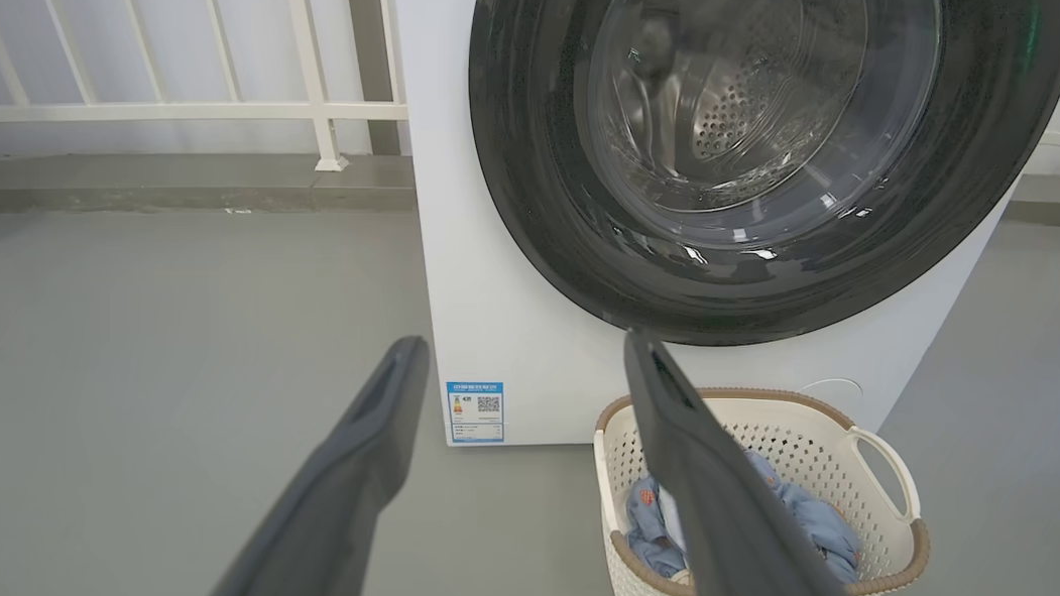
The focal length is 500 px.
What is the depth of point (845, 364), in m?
0.57
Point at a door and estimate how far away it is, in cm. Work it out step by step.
Pixel: (552, 210)
Endpoints: (472, 126), (1045, 126)
Apparent span = 1045 - 472 = 573 px
True span ~ 46.1 cm
Depth = focal length * true span / apparent span = 500 * 46.1 / 573 = 40.2 cm
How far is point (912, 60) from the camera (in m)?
0.40
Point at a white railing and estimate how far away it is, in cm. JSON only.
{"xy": [149, 109], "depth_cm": 114.8}
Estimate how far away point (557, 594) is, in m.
0.49
